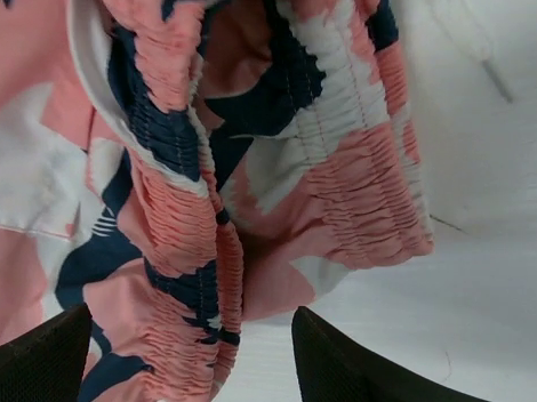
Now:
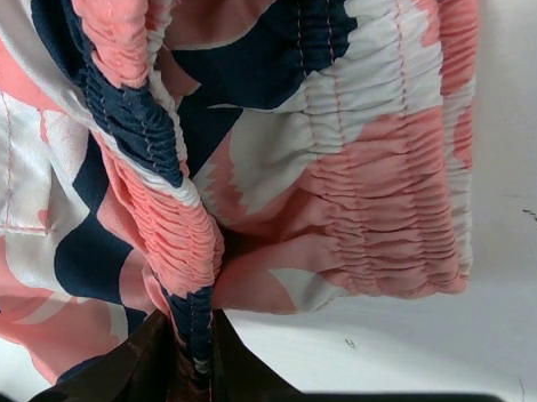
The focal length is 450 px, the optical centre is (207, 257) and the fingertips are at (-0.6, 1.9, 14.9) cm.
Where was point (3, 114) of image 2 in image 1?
[52, 151]
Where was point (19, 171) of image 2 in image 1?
[56, 193]
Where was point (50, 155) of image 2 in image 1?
[82, 185]
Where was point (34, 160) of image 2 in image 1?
[69, 186]
